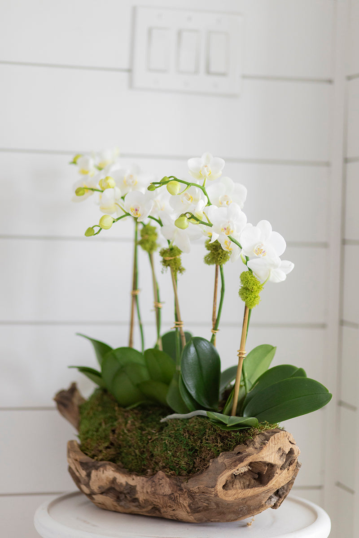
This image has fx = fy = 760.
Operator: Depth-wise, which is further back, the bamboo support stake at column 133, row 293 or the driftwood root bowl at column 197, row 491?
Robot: The bamboo support stake is farther.
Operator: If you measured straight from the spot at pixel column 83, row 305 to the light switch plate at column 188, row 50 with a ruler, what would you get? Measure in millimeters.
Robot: ~408 millimeters
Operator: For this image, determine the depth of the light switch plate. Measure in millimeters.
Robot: Depth: 1125 millimeters.
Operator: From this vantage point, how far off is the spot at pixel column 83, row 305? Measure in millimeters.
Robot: It's 1123 millimeters away.
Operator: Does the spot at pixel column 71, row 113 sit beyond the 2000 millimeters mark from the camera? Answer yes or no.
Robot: no
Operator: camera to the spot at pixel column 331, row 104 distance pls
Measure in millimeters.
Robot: 1162 millimeters.
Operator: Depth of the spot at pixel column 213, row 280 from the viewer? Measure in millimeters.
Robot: 1148 millimeters from the camera.
